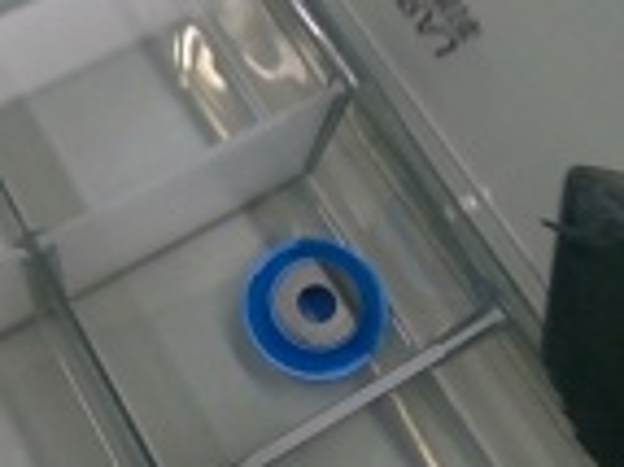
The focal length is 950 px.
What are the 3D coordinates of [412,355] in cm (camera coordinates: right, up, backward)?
(1.9, -2.5, -20.1)

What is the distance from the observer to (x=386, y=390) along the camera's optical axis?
19.7 centimetres

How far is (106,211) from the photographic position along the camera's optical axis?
161 mm

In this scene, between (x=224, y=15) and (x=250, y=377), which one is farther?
(x=224, y=15)

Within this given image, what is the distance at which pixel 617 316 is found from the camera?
0.304 feet

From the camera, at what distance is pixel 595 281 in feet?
0.313

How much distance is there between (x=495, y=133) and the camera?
219mm

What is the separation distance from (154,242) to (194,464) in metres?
0.045

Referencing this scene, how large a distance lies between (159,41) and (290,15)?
0.143ft

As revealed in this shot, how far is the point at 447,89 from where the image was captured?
0.219 meters

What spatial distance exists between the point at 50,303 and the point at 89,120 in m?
0.045

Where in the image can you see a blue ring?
[312,307]

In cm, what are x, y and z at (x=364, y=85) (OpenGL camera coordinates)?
(0.9, 2.8, -18.3)

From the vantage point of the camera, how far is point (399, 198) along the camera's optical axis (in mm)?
211

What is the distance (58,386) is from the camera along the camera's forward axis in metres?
0.189

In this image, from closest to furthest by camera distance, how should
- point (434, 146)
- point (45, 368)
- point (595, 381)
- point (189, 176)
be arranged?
1. point (595, 381)
2. point (189, 176)
3. point (45, 368)
4. point (434, 146)

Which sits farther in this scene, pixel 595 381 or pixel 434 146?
pixel 434 146

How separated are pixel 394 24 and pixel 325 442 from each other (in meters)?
0.091
